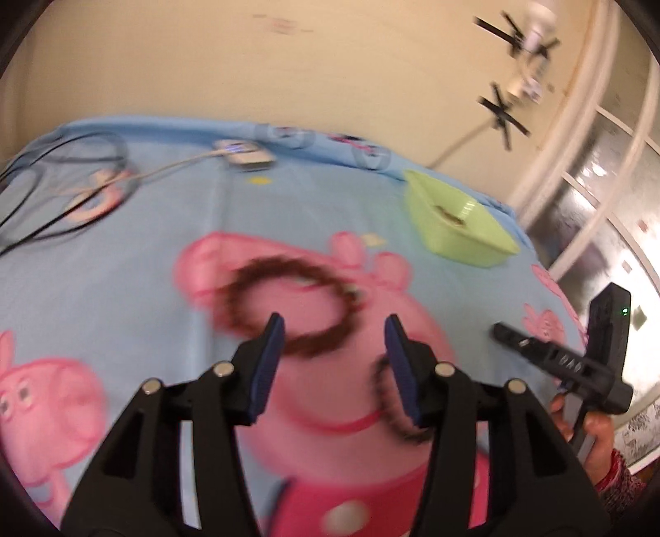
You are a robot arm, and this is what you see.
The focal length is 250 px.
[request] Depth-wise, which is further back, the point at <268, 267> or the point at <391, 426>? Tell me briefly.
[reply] The point at <268, 267> lies farther out.
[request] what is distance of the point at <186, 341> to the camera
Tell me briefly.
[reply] It's 13.5 centimeters away.
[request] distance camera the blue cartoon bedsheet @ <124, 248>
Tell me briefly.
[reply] Close to 15.9 centimeters.
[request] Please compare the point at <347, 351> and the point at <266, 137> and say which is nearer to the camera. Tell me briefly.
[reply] The point at <347, 351> is in front.
